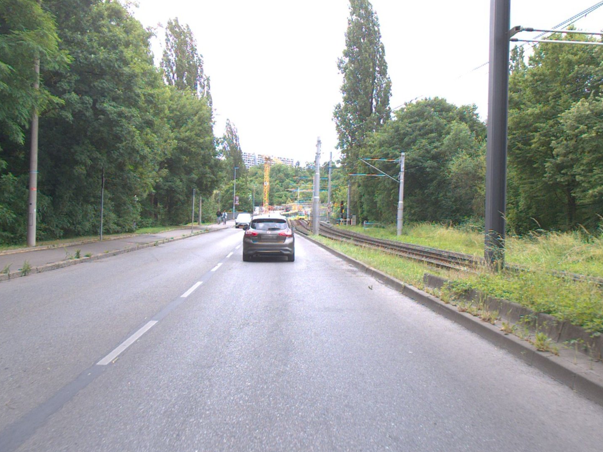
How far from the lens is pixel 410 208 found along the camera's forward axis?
72917 millimetres

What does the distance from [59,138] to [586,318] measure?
27.0m

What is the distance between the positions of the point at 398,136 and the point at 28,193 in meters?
45.3

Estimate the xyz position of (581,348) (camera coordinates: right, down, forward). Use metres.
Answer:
(2.98, 1.24, 7.22)

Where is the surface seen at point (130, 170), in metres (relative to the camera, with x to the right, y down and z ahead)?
(-9.72, -3.00, 38.51)

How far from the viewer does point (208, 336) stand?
8889 millimetres

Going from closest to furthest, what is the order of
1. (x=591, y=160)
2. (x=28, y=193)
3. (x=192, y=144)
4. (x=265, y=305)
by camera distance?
(x=265, y=305) → (x=28, y=193) → (x=591, y=160) → (x=192, y=144)

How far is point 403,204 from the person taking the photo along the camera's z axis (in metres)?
73.2

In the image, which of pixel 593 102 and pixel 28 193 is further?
pixel 593 102

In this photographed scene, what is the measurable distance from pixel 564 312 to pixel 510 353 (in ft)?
2.47

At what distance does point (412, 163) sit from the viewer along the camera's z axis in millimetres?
61090

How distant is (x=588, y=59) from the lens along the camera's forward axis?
39175 mm

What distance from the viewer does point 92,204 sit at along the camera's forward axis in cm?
3396

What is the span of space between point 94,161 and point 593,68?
93.4 feet

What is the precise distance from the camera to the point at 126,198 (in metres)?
37.2

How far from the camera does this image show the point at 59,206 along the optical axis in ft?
99.1

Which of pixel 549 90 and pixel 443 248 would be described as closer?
pixel 549 90

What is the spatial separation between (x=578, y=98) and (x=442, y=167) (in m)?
24.1

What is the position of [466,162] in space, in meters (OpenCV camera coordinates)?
(13.72, -5.04, 56.24)

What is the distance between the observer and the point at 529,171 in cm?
4230

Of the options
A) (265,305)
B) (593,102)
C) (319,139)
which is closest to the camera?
(265,305)

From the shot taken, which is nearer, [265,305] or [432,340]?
[432,340]

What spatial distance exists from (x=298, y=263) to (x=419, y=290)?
9691mm
